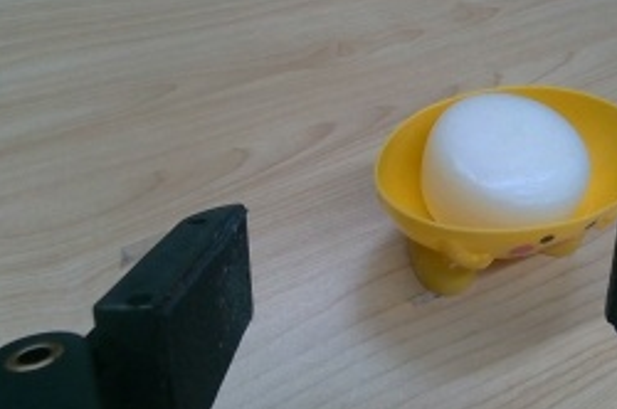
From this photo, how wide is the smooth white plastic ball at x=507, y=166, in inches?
2.5
